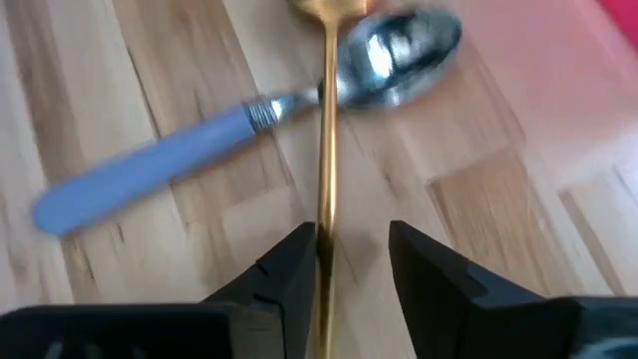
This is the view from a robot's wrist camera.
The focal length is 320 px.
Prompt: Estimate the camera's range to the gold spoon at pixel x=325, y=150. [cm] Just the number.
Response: 11.8

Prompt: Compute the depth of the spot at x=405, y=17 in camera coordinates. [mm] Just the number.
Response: 117

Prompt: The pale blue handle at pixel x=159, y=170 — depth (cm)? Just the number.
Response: 11.6

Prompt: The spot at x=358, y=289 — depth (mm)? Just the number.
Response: 114

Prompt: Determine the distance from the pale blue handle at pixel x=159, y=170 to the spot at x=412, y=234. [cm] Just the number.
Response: 9.0

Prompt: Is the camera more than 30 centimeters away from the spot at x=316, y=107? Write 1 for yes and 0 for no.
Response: 0

